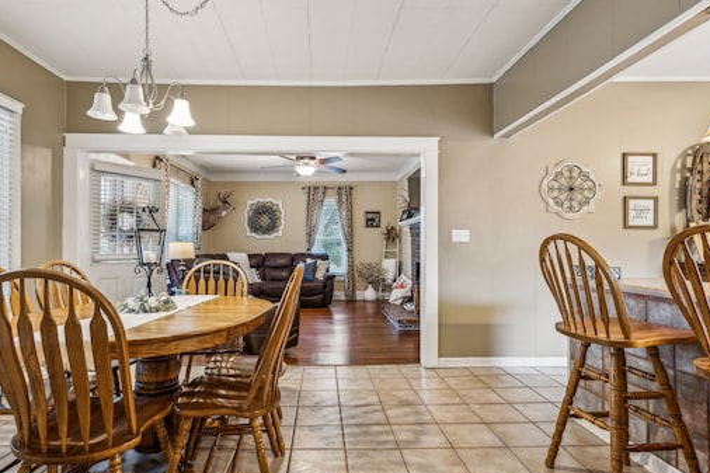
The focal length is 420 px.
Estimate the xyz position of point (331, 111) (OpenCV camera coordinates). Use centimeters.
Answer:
(-22, -112, 387)

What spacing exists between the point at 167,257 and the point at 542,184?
15.7 feet

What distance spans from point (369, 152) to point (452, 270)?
4.27 feet

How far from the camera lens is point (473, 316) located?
3857 millimetres

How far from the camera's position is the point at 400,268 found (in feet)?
27.7

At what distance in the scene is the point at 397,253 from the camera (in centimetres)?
862

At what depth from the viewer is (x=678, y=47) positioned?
11.1ft

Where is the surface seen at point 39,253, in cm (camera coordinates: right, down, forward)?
(-260, 14, 330)

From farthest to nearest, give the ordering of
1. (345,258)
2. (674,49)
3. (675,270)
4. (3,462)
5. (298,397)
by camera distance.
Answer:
(345,258), (674,49), (298,397), (3,462), (675,270)

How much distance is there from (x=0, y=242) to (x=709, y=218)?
5706 millimetres

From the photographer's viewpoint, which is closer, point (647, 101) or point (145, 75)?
point (145, 75)

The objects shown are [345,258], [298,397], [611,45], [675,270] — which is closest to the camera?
[675,270]

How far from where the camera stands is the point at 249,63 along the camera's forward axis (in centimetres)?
345

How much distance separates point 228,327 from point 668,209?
4091 mm

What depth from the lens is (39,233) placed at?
3290 mm

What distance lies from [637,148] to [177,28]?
393cm

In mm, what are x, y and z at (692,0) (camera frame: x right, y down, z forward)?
(1371, -959, 1877)

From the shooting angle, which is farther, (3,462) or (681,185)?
(681,185)

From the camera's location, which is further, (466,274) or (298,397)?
(466,274)

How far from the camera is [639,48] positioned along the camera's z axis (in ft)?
7.24

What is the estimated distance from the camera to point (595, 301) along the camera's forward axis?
101 inches

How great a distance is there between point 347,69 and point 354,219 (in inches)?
201

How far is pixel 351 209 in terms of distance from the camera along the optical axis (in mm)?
8571
